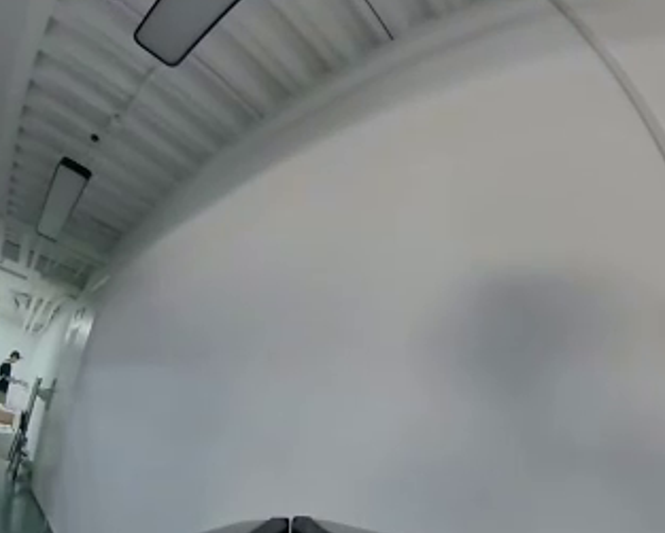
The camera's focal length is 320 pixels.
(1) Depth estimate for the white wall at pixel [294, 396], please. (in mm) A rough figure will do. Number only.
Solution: 635
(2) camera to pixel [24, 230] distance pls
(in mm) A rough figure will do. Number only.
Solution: 2507
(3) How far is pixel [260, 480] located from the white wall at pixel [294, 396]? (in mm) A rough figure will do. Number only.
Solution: 204
